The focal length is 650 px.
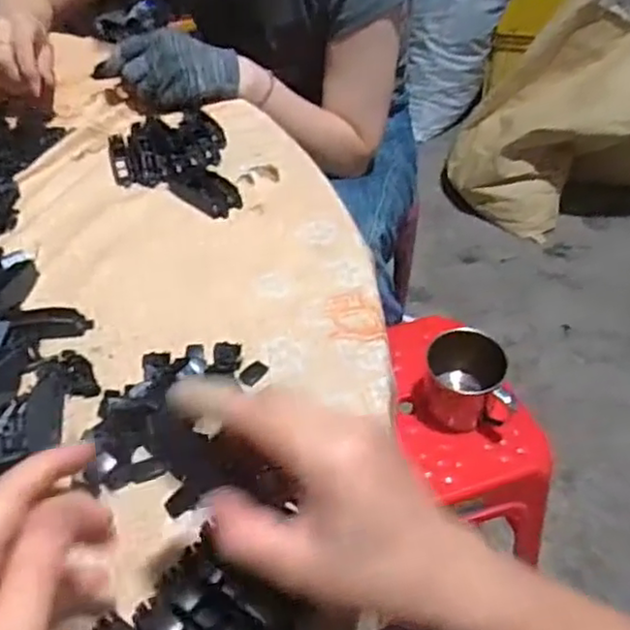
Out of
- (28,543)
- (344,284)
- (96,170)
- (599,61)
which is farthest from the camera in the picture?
(599,61)

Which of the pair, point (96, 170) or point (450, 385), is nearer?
point (96, 170)

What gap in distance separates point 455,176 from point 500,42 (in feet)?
1.311

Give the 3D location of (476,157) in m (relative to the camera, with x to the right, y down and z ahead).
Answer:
(0.377, -0.368, 1.526)

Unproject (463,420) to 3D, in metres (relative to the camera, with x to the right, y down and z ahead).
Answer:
(0.178, 0.126, 0.780)

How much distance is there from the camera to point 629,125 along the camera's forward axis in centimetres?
130.6

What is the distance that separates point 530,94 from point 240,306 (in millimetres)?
1128

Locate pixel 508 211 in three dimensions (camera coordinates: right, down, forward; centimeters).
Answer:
(46.5, -24.8, 156.9)

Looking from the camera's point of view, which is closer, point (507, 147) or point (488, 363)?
point (488, 363)

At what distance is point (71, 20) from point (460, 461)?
763mm

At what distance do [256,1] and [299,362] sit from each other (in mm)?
555

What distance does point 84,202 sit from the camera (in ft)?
1.978

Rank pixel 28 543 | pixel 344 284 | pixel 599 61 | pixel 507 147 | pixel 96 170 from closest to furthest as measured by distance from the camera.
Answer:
1. pixel 28 543
2. pixel 344 284
3. pixel 96 170
4. pixel 599 61
5. pixel 507 147

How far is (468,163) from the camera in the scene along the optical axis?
1550mm

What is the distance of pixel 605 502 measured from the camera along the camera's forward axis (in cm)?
131.1

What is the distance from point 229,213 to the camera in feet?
1.925

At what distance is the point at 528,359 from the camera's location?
1397 millimetres

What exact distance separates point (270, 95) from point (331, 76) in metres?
0.100

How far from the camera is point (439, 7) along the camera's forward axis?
5.265 feet

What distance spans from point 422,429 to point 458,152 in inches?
38.65

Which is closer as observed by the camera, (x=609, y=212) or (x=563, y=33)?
(x=563, y=33)

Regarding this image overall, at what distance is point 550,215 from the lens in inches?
61.12

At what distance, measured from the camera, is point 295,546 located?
0.259m
